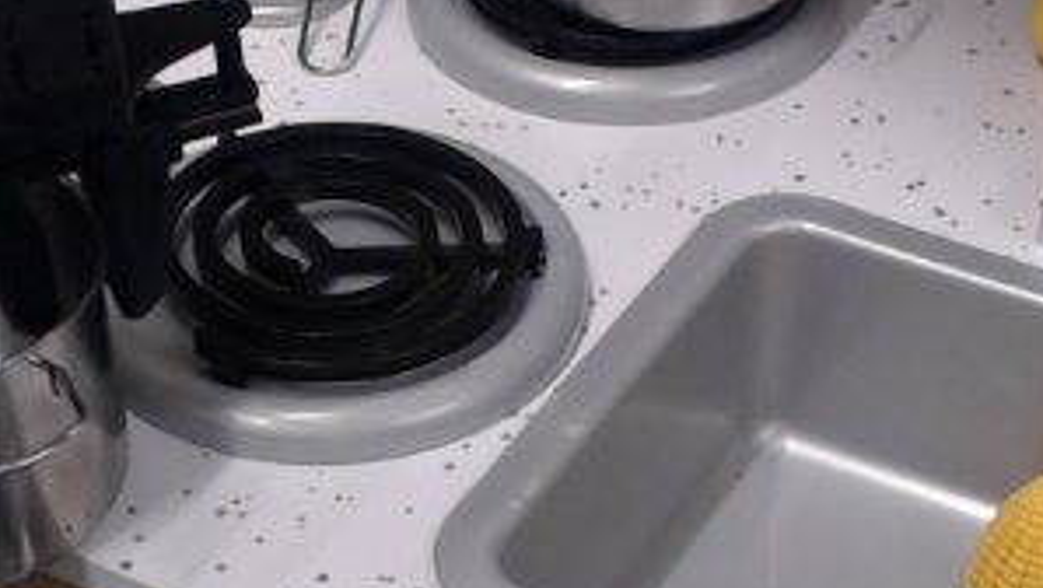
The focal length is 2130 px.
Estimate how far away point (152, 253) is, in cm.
49.5
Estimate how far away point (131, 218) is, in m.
0.486
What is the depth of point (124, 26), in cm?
47.6
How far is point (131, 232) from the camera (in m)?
0.489
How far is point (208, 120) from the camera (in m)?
0.490
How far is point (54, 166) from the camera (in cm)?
48.1
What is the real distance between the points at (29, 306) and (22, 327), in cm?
0.6
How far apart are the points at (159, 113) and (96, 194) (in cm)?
2.9
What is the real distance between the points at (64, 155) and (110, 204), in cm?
1.5
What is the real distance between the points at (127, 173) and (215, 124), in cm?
2.6
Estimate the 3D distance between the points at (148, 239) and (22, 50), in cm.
7.0
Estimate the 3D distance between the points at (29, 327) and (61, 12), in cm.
8.8
